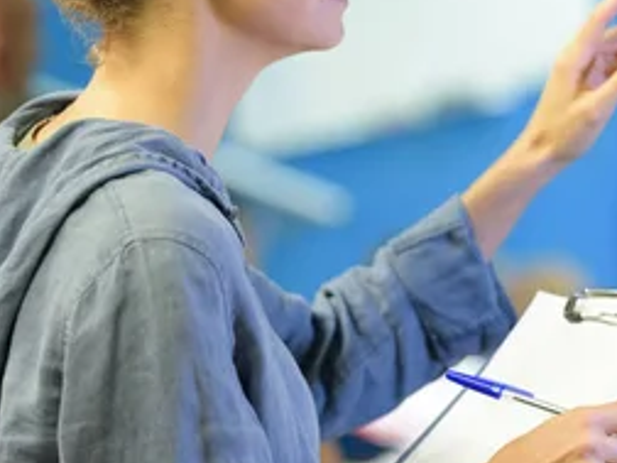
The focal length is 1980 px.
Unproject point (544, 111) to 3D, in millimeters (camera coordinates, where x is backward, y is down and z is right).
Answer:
(-1750, -106, 210)

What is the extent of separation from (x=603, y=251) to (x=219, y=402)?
4.73m

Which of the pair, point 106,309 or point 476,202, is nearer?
point 106,309

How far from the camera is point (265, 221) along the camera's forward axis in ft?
17.5

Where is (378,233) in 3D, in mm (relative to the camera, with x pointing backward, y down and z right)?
(-5617, 7, 198)

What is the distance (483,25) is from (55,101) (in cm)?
414

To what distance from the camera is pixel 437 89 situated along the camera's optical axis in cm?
561

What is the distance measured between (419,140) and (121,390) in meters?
4.43

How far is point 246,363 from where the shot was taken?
1.34 m

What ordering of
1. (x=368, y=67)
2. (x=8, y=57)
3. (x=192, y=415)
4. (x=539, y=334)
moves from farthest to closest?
(x=368, y=67) > (x=8, y=57) > (x=539, y=334) > (x=192, y=415)

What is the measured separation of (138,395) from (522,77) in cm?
454

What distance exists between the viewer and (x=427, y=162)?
5686 mm

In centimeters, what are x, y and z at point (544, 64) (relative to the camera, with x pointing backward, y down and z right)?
(-574, -48, 69)

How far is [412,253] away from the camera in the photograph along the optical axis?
177cm

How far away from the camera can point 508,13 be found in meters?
5.67

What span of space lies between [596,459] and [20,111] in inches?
21.2

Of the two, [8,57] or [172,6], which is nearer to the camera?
[172,6]

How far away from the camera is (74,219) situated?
1325mm

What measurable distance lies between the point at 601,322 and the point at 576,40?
297mm

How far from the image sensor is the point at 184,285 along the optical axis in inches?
49.7

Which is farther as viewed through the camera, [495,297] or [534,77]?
[534,77]

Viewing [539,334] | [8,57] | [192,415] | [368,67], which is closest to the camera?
[192,415]

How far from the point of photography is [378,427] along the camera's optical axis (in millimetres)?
1959
